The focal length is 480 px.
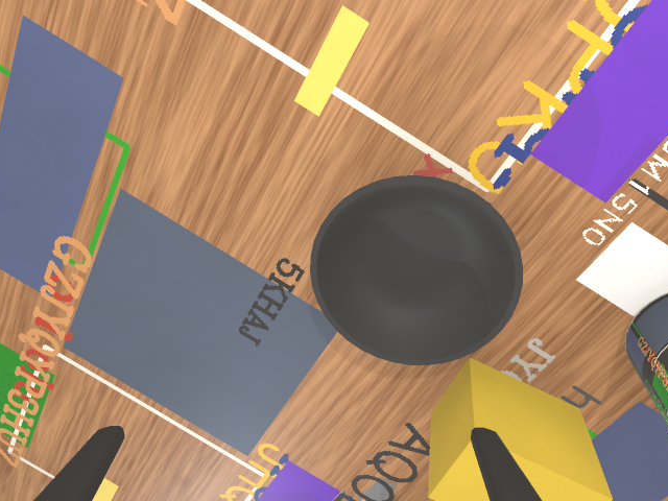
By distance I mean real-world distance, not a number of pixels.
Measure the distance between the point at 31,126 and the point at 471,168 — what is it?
8.50 inches

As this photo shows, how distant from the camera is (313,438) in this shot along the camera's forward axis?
0.289 metres

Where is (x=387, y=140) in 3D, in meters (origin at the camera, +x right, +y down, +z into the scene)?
(0.023, -0.048, 0.211)

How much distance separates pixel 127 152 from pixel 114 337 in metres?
0.116

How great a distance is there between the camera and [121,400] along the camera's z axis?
0.310 m

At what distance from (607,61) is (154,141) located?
198 millimetres

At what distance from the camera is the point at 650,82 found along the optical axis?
18.2 cm

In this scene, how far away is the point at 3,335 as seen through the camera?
0.309 metres

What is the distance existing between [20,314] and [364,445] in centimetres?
22.4

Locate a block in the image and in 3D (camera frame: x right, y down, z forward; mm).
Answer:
(525, 431), at (84, 80, 211)

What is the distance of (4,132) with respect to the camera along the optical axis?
0.249 meters

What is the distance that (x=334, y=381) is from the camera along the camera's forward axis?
0.269 meters

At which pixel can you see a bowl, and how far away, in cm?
(416, 270), 22.8 cm

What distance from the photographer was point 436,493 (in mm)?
213

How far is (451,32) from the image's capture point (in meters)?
0.189

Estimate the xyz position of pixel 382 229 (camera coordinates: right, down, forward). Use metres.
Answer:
(0.022, -0.010, 0.223)
